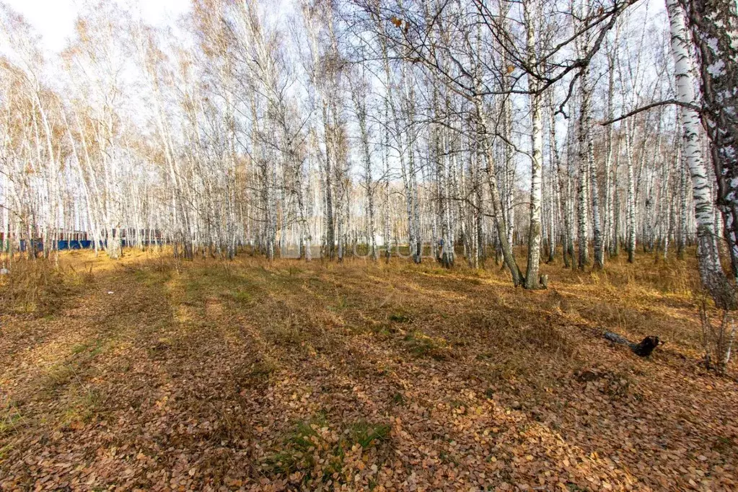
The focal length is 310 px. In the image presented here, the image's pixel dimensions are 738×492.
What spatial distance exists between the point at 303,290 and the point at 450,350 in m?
4.85

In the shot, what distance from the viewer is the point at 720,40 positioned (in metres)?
2.13

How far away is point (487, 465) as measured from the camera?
2.20 meters

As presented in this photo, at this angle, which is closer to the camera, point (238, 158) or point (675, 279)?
point (675, 279)

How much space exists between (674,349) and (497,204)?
4761 mm

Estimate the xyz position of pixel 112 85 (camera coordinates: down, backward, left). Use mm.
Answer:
(-8767, -16938, 14027)

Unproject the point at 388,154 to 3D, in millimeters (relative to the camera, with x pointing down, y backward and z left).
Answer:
(-4407, -14859, -933)

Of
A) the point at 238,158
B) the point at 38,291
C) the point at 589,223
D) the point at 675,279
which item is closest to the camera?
the point at 38,291

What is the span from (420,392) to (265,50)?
14.6 metres

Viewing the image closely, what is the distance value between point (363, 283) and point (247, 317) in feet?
12.4

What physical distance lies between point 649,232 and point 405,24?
877 inches

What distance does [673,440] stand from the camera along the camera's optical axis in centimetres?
237

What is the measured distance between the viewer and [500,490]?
198 cm

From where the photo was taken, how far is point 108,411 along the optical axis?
116 inches

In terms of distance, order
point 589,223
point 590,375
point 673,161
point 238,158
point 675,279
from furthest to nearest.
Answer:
point 589,223, point 238,158, point 673,161, point 675,279, point 590,375

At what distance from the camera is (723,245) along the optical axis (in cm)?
556

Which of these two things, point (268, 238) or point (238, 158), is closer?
point (268, 238)

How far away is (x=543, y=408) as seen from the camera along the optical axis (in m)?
2.80

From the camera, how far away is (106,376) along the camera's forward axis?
3645mm

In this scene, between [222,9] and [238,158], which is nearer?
[222,9]

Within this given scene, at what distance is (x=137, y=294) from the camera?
7.72 meters

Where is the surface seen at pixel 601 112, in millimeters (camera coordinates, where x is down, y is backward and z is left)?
(-6881, -15945, -11944)

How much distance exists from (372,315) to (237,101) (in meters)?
15.7
